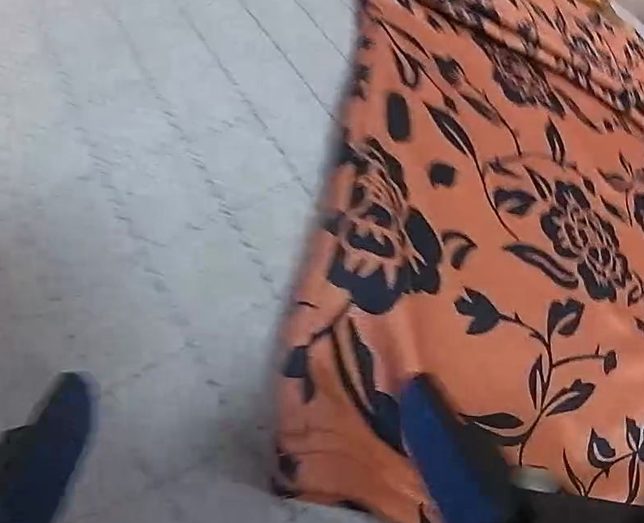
Operator: which one is more distant the spot at pixel (468, 460) or the point seen at (1, 97)
Robot: The point seen at (1, 97).
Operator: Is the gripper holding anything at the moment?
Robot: It doesn't appear to be gripping anything, as its fingers are apart, though one is over the orange floral fabric and may be touching it.
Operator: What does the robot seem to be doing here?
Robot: It seems to be handling or folding a piece of patterned cloth, though the exact step isn't clear from one photo.
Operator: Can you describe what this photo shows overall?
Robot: An orange fabric with a dark floral pattern lies on a pale surface marked with faint lines. Two blue-tipped gripper fingers reach in from the bottom edge, one over the pale surface and the other over the fabric.
